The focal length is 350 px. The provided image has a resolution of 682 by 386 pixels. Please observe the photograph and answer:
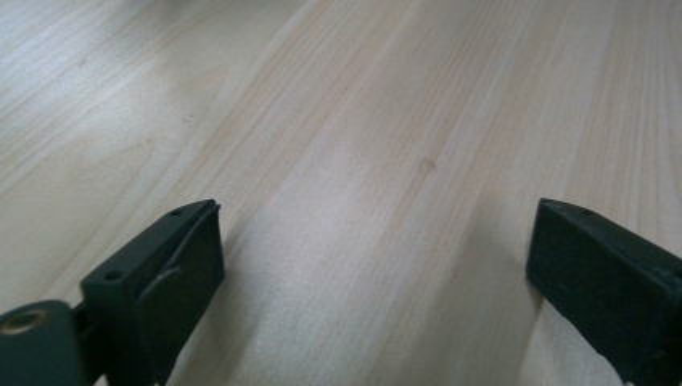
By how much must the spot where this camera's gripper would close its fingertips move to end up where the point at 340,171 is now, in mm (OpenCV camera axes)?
(-10, -15, 3)

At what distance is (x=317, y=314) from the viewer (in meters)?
0.096

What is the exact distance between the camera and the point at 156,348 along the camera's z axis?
6.3 centimetres

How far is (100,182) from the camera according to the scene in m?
0.113

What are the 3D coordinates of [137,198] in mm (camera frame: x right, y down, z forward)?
(-65, 2, 111)

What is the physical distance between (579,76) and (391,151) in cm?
8.5

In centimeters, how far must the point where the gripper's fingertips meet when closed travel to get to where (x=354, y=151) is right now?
2.3

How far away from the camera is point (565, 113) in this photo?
129mm

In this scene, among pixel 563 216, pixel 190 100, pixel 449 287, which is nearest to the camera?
pixel 563 216

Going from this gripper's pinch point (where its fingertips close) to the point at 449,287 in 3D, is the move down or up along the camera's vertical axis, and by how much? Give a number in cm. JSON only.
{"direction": "down", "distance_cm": 2.0}

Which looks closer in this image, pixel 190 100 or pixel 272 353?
pixel 272 353

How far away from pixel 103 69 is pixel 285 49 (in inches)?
2.79

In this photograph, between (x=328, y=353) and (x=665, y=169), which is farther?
(x=665, y=169)

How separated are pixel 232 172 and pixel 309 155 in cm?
2.6

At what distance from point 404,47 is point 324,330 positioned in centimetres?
11.4

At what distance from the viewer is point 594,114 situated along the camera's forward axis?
0.420 feet

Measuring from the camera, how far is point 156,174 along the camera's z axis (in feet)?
0.377

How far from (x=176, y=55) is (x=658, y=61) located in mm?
194

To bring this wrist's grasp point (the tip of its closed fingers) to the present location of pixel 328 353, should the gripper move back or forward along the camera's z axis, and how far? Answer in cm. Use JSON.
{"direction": "back", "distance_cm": 2.1}

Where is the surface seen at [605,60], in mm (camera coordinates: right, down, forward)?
(107, -54, 141)

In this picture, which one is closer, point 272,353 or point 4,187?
point 272,353

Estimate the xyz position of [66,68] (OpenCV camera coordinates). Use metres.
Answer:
(-0.107, -0.049, 0.135)

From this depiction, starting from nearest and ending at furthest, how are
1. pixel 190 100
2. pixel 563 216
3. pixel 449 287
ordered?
pixel 563 216 → pixel 449 287 → pixel 190 100

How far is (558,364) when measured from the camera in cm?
9.1

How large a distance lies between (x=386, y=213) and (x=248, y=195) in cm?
4.5

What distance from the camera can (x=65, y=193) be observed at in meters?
0.111

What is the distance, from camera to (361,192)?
0.372 ft
